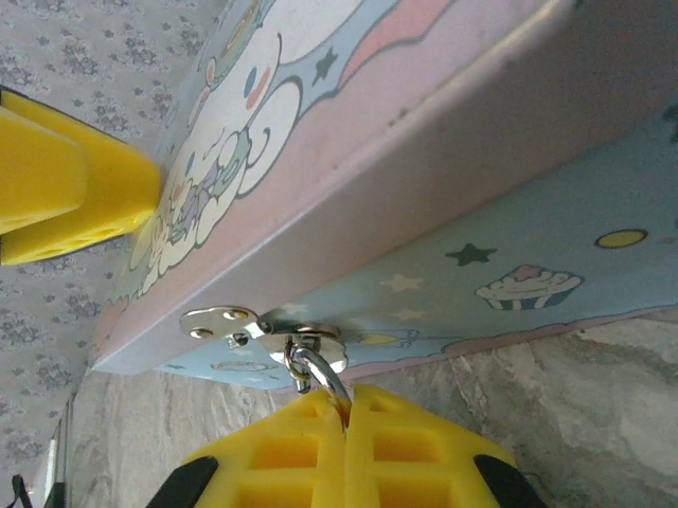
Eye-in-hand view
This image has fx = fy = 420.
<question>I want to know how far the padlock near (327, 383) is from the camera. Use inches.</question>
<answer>3.4</answer>
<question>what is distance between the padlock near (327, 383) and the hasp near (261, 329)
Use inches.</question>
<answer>0.7</answer>
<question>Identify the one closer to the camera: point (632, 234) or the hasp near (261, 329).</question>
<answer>point (632, 234)</answer>
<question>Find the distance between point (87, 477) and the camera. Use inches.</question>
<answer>15.2</answer>
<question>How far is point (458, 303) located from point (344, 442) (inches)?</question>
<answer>1.3</answer>
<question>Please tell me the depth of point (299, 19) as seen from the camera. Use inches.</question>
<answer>3.0</answer>
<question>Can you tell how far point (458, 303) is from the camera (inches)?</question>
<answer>3.1</answer>
